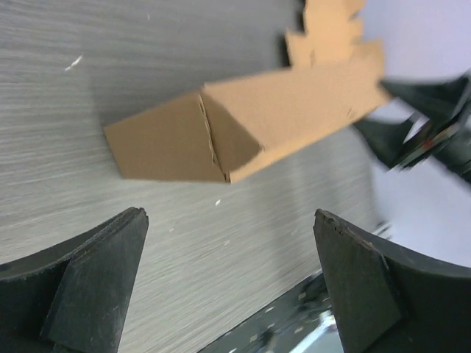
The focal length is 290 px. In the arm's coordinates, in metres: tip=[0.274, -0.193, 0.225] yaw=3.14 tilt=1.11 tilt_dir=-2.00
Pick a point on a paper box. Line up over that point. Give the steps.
Paper box: pixel (224, 130)
Going straight down, the gripper lands at: (105, 205)
Error right in the picture ≈ 0.014 m
Error up in the picture ≈ 0.050 m
Picture right, in the arm's axes = (cos(yaw), sin(yaw)) = (cos(3.14), sin(3.14)) = (-1.000, 0.002)
Picture up, in the arm's axes = (-sin(yaw), cos(yaw)) = (-0.002, -1.000)
Move = error right × picture right + error up × picture up = 0.014 × (-1.000, 0.002) + 0.050 × (-0.002, -1.000) = (-0.014, -0.050) m
Target = tip + move = (0.274, -0.193) + (-0.014, -0.050) = (0.260, -0.243) m
Distance to move = √((-0.014)² + (-0.050)²) = 0.052 m
Lined up before the move (within 0.02 m)? 0.052 ≥ 0.02, so no
